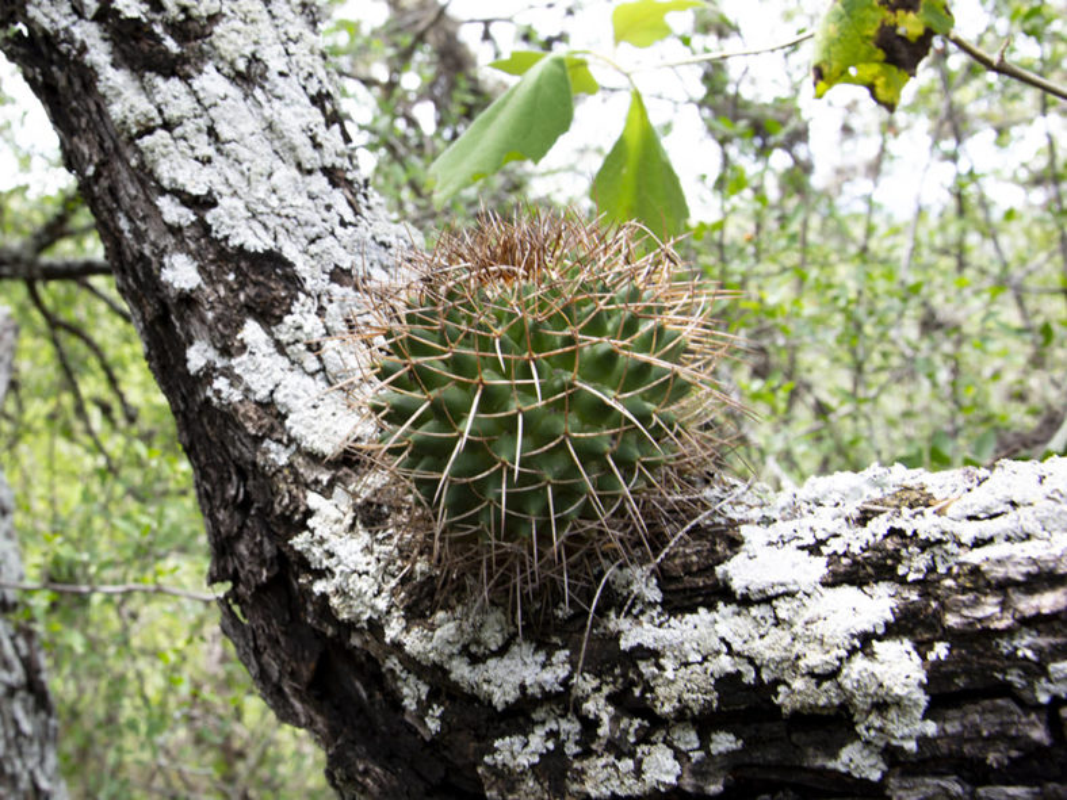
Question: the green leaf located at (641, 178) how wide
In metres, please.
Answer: 0.032 metres

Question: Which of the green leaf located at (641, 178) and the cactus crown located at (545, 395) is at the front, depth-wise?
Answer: the cactus crown

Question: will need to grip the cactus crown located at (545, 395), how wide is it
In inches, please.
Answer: 4.4 inches

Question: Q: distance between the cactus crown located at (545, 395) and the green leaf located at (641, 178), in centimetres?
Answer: 13.0 centimetres

